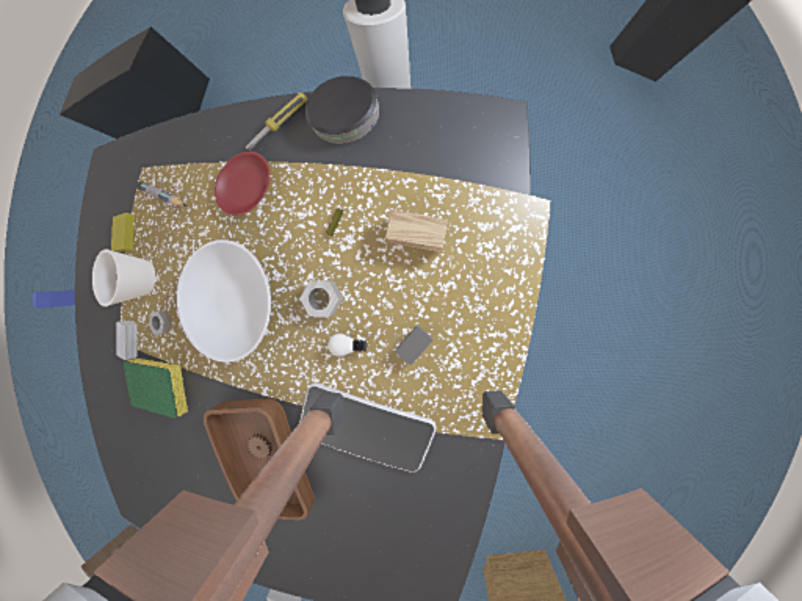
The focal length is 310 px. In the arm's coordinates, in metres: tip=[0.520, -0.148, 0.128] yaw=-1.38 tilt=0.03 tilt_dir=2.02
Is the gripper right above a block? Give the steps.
Block: at (414, 345)
Where the gripper would land: (416, 337)
Error right in the picture ≈ -0.003 m
Error up in the picture ≈ -0.007 m
Picture right, in the arm's axes = (cos(yaw), sin(yaw)) = (cos(-1.38), sin(-1.38)) = (0.190, -0.982)
Picture up, in the arm's axes = (-sin(yaw), cos(yaw)) = (0.982, 0.190)
Move = error right × picture right + error up × picture up = -0.003 × (0.190, -0.982) + (-0.007) × (0.982, 0.190) = (-0.007, 0.002) m
Goal = tip + move = (0.520, -0.148) + (-0.007, 0.002) = (0.513, -0.146) m
Length of the move = √((-0.007)² + 0.002²) = 0.007 m
Lined up (within 0.02 m)? 0.007 < 0.02, so yes
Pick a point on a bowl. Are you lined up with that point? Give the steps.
Bowl: at (223, 301)
Where the gripper would land: (416, 337)
Error right in the picture ≈ -0.244 m
Error up in the picture ≈ 0.041 m
Picture right, in the arm's axes = (cos(yaw), sin(yaw)) = (cos(-1.38), sin(-1.38)) = (0.190, -0.982)
Picture up, in the arm's axes = (-sin(yaw), cos(yaw)) = (0.982, 0.190)
Move = error right × picture right + error up × picture up = -0.244 × (0.190, -0.982) + 0.041 × (0.982, 0.190) = (-0.006, 0.247) m
Goal = tip + move = (0.520, -0.148) + (-0.006, 0.247) = (0.514, 0.099) m
Length of the move = √((-0.006)² + 0.247²) = 0.247 m
Lined up (within 0.02 m)? 0.247 ≥ 0.02, so no
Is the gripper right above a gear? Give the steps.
Gear: at (260, 446)
Where the gripper would land: (416, 337)
Error right in the picture ≈ -0.206 m
Error up in the picture ≈ -0.153 m
Picture right, in the arm's axes = (cos(yaw), sin(yaw)) = (cos(-1.38), sin(-1.38)) = (0.190, -0.982)
Picture up, in the arm's axes = (-sin(yaw), cos(yaw)) = (0.982, 0.190)
Move = error right × picture right + error up × picture up = -0.206 × (0.190, -0.982) + (-0.153) × (0.982, 0.190) = (-0.189, 0.173) m
Goal = tip + move = (0.520, -0.148) + (-0.189, 0.173) = (0.331, 0.025) m
Length of the move = √((-0.189)² + 0.173²) = 0.256 m
Lined up (within 0.02 m)? 0.256 ≥ 0.02, so no
